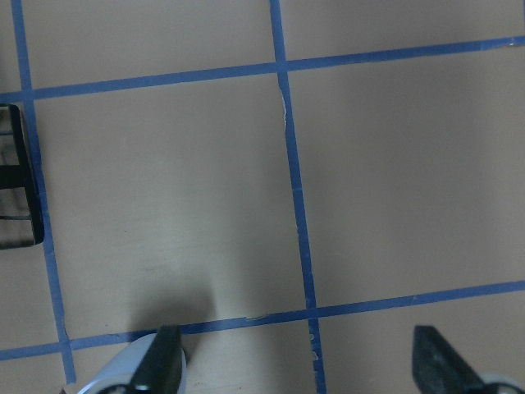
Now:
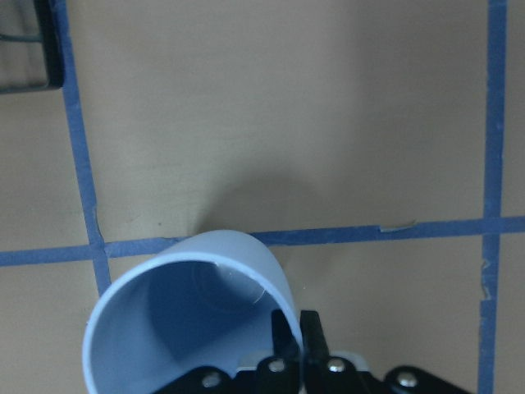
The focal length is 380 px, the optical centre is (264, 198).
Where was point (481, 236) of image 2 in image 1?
[307, 320]
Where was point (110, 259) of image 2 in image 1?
[73, 351]
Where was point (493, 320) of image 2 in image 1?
[322, 372]
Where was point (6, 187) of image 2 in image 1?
[3, 307]
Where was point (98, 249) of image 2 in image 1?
[65, 344]
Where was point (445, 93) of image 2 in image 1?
[275, 237]
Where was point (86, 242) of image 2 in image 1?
[57, 340]
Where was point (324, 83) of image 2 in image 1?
[205, 234]
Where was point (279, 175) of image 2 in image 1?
[182, 289]
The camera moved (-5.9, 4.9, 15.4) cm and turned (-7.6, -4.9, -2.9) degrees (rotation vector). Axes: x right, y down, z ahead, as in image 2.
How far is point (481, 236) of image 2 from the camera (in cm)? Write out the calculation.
Same point in image 1: (307, 320)
Lens distortion: small
Without the rotation = (307, 320) rotated by (7.6, 4.9, 2.9) degrees = (333, 270)
Shift in x = 333 − 481 = -148 px
Pixels from centre = 333 − 264 = 69 px
Depth = (focal length × move right − pixels from centre × move ahead) / shift = (380 × (-5.9) − 69 × 15.4) / (-148) = (-2242 − 1062.6) / (-148) = -3304.6 / (-148) = 22.3 cm
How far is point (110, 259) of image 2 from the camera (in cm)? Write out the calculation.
Same point in image 1: (73, 351)
Lens distortion: small
Without the rotation = (73, 351) rotated by (7.6, 4.9, 2.9) degrees = (113, 282)
Shift in y = 282 − 259 = 23 px
Pixels from centre = 282 − 198 = 84 px
Depth = (focal length × move down − pixels from centre × move ahead) / shift = (380 × 4.9 − 84 × 15.4) / 23 = (1862 − 1293.6) / 23 = 568.4 / 23 = 24.7 cm
